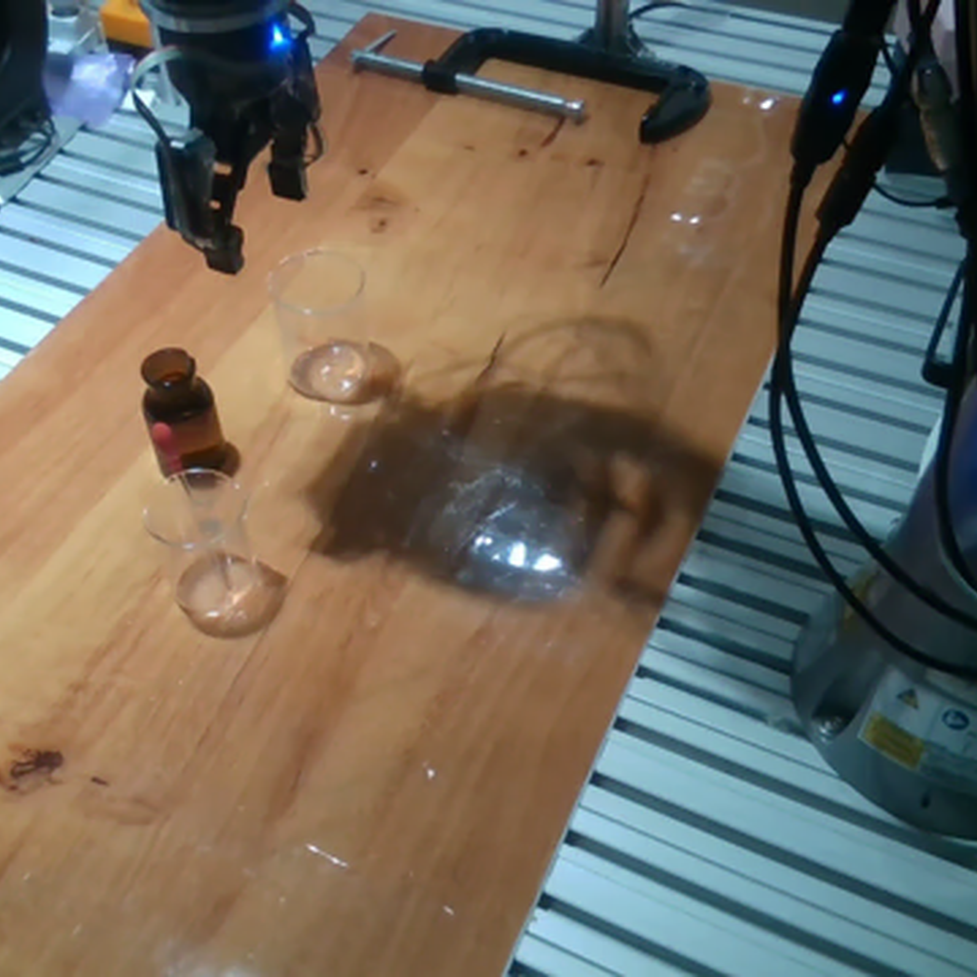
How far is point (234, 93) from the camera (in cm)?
71.5
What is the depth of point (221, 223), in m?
0.763
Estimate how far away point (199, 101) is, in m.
0.722
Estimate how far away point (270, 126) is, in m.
0.781
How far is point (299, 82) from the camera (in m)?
0.804
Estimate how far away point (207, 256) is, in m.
0.788
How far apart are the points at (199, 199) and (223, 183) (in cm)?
3.0
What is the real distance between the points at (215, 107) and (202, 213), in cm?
6.1
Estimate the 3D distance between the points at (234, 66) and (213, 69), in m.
0.012
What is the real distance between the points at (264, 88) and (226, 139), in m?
0.041
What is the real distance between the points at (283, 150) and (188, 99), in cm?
11.3
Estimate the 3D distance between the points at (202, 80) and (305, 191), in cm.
14.8
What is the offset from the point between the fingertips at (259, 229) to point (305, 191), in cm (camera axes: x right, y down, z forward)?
2.9, -2.9, 1.7
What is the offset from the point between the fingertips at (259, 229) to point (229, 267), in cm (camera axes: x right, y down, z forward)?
-1.5, 3.1, -3.5
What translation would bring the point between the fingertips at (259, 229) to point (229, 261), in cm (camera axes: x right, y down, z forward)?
-1.4, 2.9, -3.9
